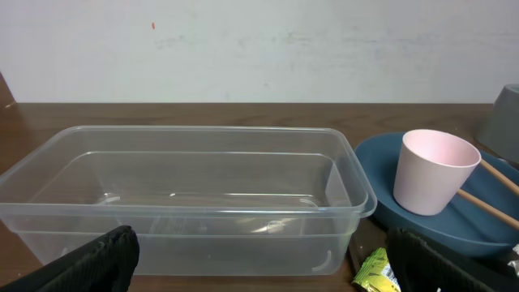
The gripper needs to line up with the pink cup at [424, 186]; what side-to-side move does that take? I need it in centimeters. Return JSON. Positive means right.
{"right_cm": 17.8}
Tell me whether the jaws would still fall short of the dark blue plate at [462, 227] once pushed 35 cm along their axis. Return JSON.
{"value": false}
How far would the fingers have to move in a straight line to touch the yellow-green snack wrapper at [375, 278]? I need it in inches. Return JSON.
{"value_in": 7.1}
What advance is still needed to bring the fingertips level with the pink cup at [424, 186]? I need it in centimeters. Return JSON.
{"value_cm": 16.6}
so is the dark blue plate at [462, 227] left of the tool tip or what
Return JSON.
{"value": false}
